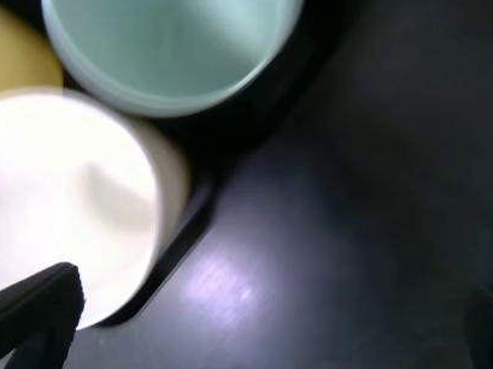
**Would you say the white cup located at (5, 220) is less than 7.7 cm from the gripper's fingertips?**
No.

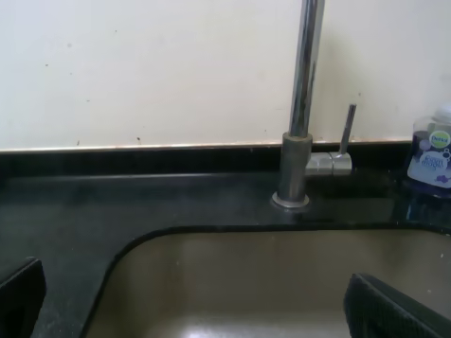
**Would you say the faucet located at (302, 162) is less than 20 cm from the gripper's fingertips?**
No.

